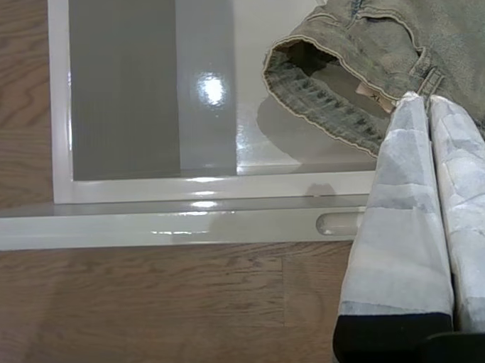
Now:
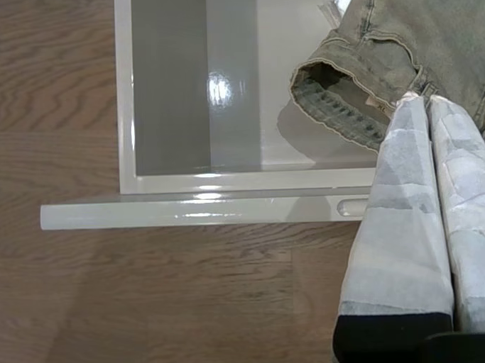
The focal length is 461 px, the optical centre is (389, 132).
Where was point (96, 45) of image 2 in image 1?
hidden
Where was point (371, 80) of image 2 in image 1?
[362, 63]
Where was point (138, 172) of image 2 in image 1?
[77, 177]
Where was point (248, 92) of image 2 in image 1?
[223, 82]
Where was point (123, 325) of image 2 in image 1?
[100, 339]
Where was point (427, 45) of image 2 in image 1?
[431, 23]
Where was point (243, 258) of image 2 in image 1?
[229, 266]
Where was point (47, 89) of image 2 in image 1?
[19, 84]
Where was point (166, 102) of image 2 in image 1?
[118, 92]
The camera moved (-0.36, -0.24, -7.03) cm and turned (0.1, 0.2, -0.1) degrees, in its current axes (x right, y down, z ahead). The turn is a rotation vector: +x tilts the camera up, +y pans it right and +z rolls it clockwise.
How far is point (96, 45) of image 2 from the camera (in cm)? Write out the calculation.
Same point in image 1: hidden, so can't triangulate
Depth ≈ 89.0 cm
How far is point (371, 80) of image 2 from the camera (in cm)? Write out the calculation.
Same point in image 1: (362, 63)
Lens distortion: small
With the camera's turn undone = (362, 63) rotated by (-0.1, -0.2, 0.1) degrees = (361, 64)
Parallax in y = 64 - 80 = -16 px
Pixels from centre = 64 - 132 = -68 px
Depth = (focal length × move down - pixels from centre × move ahead) / parallax = (461 × (-0.24) - (-68) × (-7.03)) / (-16) = (-110.64 - 478.04) / (-16) = -588.68 / (-16) = 36.8 cm
